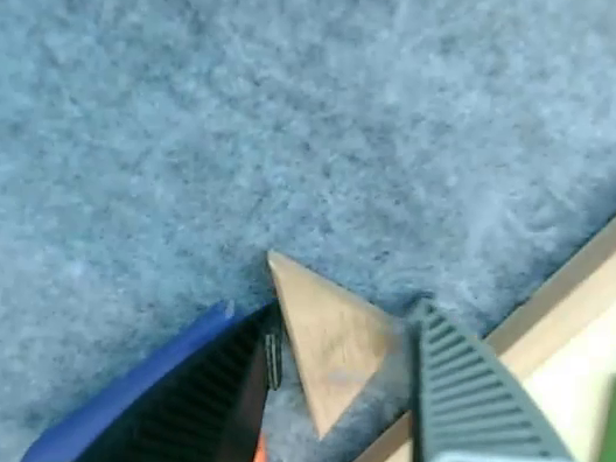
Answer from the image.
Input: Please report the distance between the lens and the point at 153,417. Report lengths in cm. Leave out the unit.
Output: 9.0
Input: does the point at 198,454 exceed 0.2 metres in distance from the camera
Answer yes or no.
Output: no
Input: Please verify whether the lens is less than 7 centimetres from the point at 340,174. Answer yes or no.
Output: no
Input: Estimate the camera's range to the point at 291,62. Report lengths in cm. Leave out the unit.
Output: 10.2
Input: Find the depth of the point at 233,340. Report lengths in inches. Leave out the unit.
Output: 4.4
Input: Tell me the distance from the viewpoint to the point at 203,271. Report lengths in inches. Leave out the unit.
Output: 4.5
